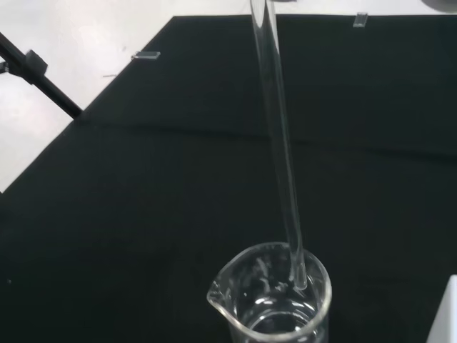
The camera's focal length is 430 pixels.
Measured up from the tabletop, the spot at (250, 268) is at 0.08 m.
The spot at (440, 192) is 0.00 m above the tabletop.
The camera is 0.32 m above the tabletop.
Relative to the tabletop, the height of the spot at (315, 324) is 0.10 m.
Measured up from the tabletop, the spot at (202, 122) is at 0.00 m.
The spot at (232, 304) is 0.07 m above the tabletop.
